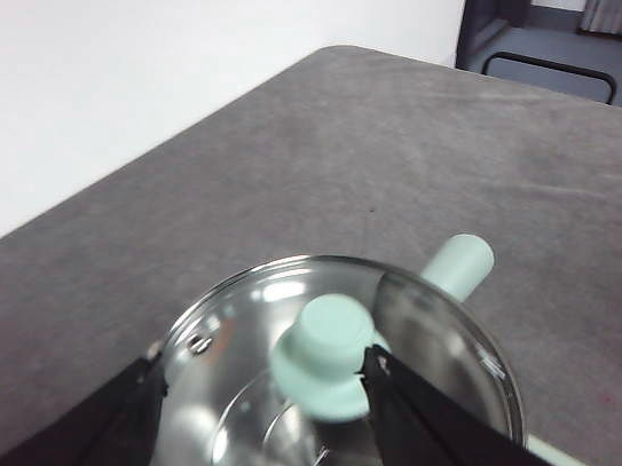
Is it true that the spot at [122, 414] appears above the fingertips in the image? No.
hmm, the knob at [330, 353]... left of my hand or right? right
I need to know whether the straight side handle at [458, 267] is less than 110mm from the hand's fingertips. No.
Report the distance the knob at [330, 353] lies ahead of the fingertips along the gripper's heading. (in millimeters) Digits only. 62
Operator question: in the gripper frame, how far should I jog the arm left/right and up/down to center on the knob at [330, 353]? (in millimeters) right 24, then down 37
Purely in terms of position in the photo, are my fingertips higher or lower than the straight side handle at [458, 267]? Lower.
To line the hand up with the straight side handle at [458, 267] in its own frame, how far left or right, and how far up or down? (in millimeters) right 115, then down 54
